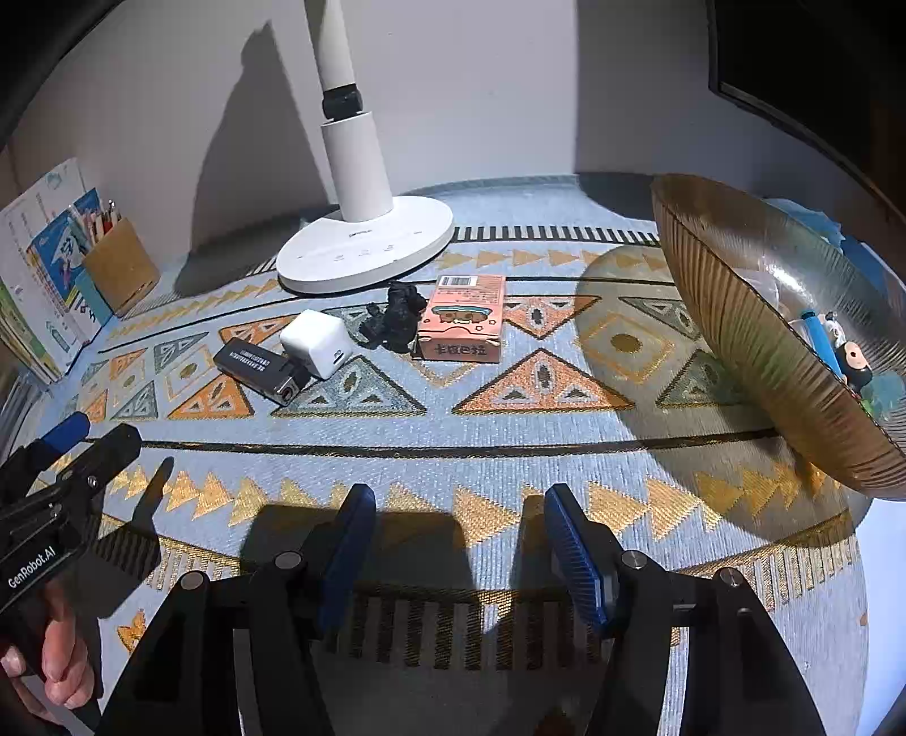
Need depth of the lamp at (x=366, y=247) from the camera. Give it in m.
0.241 m
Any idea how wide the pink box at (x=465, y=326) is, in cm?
4.0 cm
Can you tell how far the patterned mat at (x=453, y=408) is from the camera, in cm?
16.2 cm
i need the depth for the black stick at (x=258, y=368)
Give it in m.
0.176 m
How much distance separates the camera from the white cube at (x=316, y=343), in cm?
16.4 cm
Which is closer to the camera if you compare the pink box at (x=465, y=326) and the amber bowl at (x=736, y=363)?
the amber bowl
